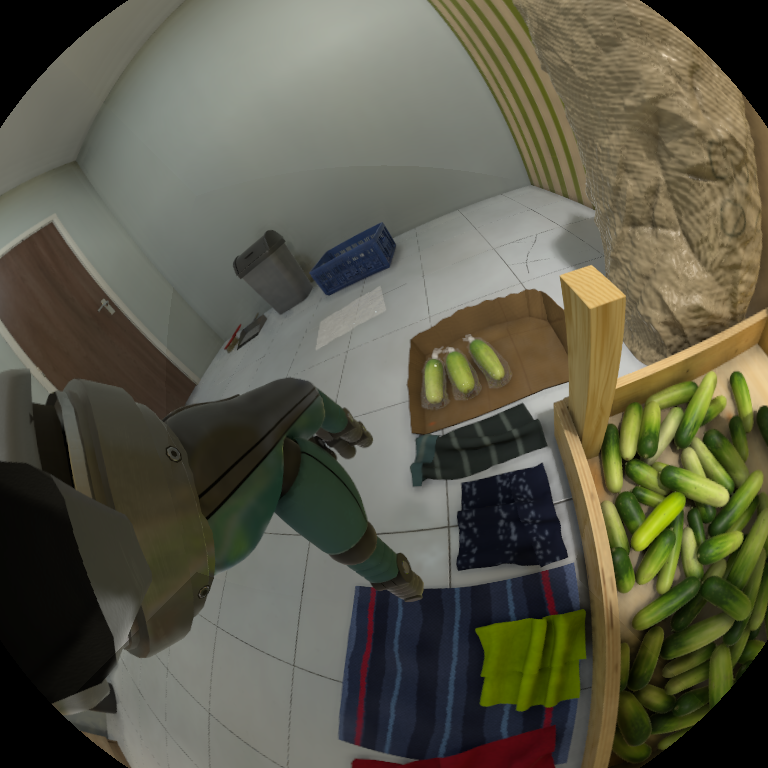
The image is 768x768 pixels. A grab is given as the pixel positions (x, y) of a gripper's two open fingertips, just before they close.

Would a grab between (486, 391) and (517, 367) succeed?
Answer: No

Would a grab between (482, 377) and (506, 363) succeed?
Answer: Yes

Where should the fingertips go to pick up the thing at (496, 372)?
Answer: [[478, 371], [501, 356]]

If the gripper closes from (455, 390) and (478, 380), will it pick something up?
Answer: Yes

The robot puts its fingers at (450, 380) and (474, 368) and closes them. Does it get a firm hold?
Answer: Yes

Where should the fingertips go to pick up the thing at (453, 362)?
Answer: [[450, 381], [475, 370]]

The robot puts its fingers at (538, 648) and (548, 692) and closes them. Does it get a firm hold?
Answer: No

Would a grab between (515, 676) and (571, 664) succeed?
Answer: Yes

